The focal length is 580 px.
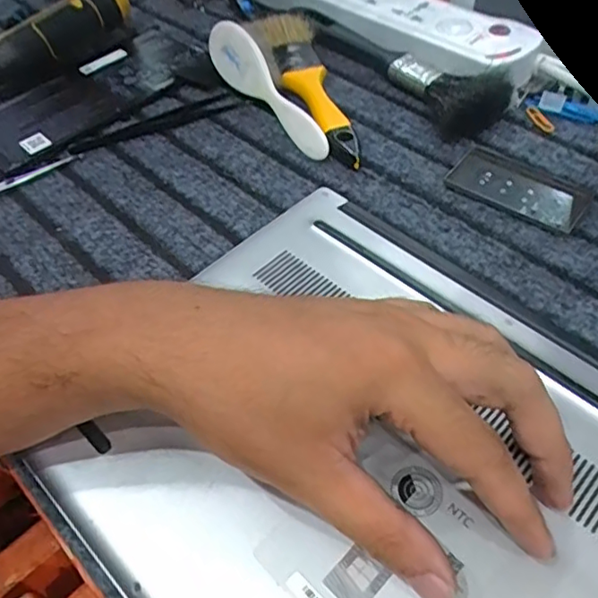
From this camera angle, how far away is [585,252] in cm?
32.4

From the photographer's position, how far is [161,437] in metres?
0.243

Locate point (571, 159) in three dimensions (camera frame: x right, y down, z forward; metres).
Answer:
(0.177, -0.091, 0.376)

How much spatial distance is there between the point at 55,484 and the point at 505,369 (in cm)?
18.2

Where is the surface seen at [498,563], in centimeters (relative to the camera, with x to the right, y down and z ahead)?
(7.1, 9.5, 20.7)

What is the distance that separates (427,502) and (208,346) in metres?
0.105

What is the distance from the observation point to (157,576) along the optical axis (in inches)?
8.34

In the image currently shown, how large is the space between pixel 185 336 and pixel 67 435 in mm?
86

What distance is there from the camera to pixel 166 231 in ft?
1.142

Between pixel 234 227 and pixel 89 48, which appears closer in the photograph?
pixel 234 227

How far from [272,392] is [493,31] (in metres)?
0.358

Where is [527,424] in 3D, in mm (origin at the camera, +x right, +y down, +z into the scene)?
(80, 44, 202)

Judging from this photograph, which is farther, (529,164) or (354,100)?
(354,100)

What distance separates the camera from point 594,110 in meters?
0.403

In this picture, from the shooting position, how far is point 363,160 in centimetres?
37.7

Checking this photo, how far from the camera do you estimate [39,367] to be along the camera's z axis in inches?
7.86

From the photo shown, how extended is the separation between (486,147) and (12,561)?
0.357 metres

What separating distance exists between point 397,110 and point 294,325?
27.9 cm

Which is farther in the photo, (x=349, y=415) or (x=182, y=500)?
(x=182, y=500)

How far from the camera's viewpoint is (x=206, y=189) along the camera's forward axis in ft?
1.216

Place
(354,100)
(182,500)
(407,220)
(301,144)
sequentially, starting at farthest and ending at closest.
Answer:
1. (354,100)
2. (301,144)
3. (407,220)
4. (182,500)

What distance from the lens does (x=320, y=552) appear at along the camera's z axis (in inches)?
8.34

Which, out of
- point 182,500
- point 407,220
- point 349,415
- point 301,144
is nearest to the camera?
point 349,415
